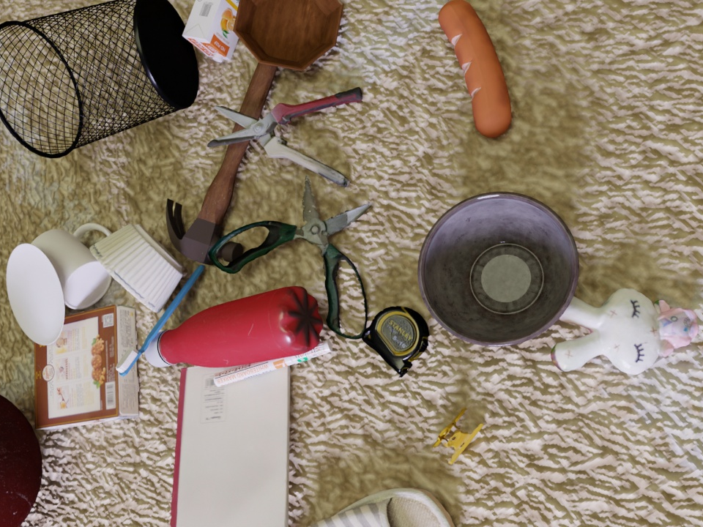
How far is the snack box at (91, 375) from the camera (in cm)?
87.6
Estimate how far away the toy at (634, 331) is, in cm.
60.5
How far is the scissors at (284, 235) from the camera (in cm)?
76.3
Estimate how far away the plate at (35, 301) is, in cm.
87.4
